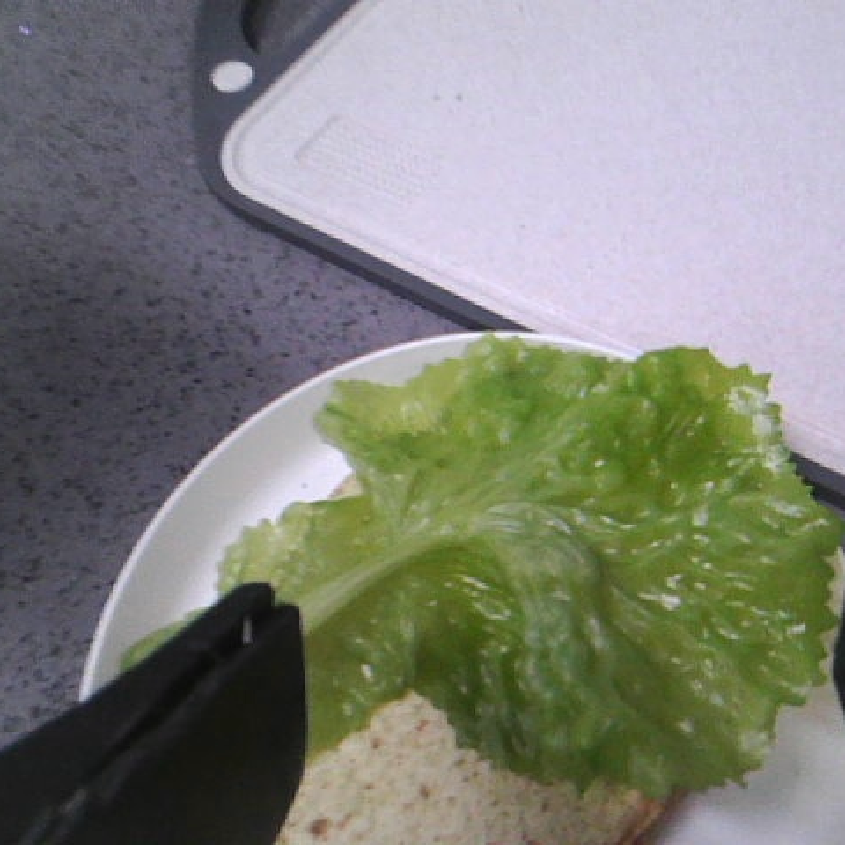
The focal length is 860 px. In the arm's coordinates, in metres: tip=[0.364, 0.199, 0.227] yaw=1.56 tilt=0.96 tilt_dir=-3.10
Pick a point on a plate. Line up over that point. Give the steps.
Plate: pixel (812, 796)
Going straight down, the gripper lands at: (598, 758)
Gap right in the image ≈ 0.045 m
Gap up in the image ≈ -0.004 m
Image right, in the arm's axes = (cos(yaw), sin(yaw)) = (cos(1.56), sin(1.56)) = (0.011, 1.000)
Image up, in the arm's axes = (-sin(yaw), cos(yaw)) = (-1.000, 0.011)
Move = gap right × image right + gap up × image up = 0.045 × (0.011, 1.000) + (-0.004) × (-1.000, 0.011) = (0.004, 0.045) m
New position = tip + move = (0.364, 0.199) + (0.004, 0.045) = (0.368, 0.244) m
Distance to move = √(0.004² + 0.045²) = 0.045 m
Lined up already (within 0.02 m)? 0.045 ≥ 0.02, so no
